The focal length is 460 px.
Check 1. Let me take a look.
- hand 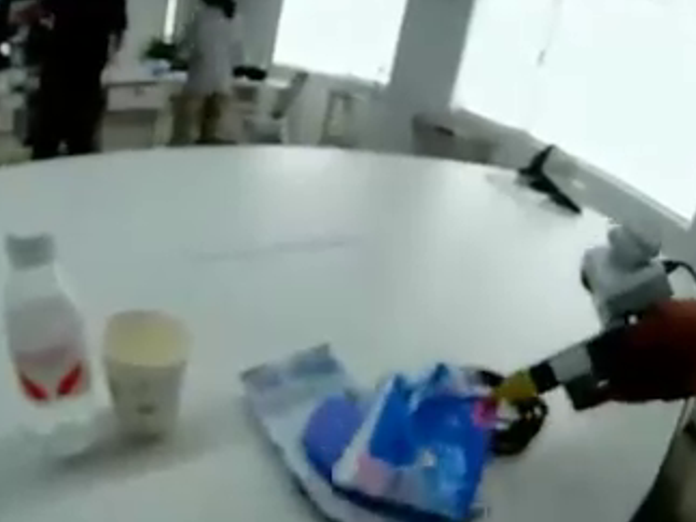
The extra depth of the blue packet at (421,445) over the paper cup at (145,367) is 5.6 centimeters.
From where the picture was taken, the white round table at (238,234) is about 69.2 centimeters away.
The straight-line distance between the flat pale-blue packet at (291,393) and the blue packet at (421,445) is 12.2 centimeters.
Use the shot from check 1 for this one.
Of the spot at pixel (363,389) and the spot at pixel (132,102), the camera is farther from the spot at pixel (132,102).
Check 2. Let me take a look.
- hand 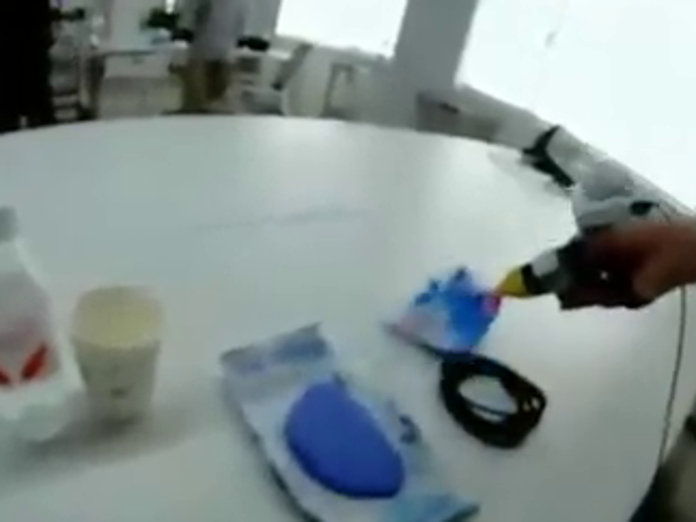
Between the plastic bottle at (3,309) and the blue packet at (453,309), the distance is 45.4 centimeters.
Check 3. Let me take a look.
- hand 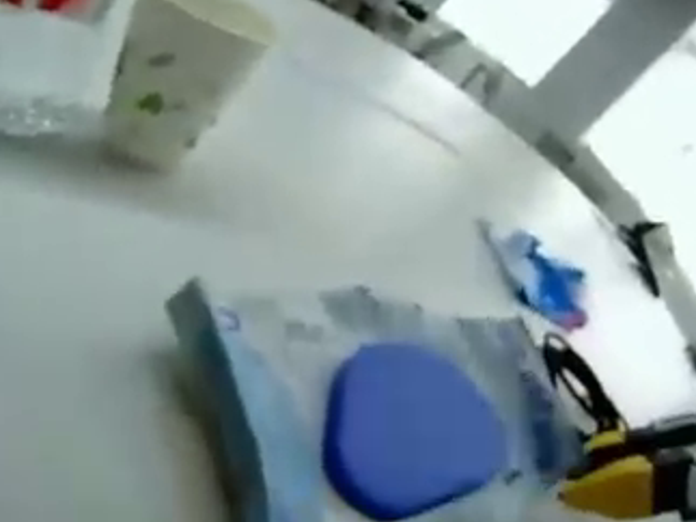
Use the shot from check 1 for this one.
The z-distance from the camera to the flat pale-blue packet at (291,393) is 38.2 centimeters.
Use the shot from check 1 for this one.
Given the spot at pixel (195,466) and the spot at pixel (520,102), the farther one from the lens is the spot at pixel (520,102).
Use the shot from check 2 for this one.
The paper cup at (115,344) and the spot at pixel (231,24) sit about 328.9 centimeters from each other.
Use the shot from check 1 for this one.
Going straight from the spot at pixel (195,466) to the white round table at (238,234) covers 44.0 centimeters.
